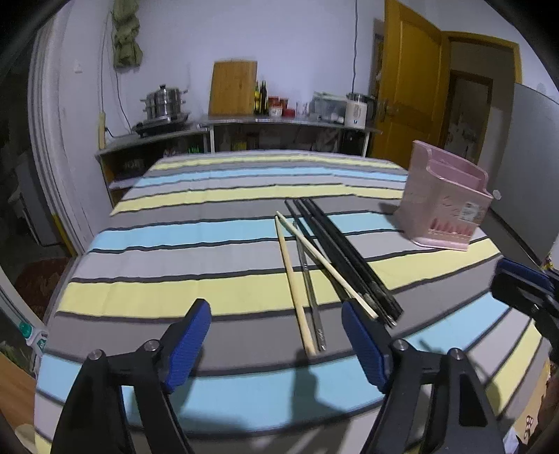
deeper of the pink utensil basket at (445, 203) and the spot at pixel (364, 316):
pink utensil basket at (445, 203)
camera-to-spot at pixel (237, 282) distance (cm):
21
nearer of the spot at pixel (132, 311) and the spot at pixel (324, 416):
spot at pixel (324, 416)
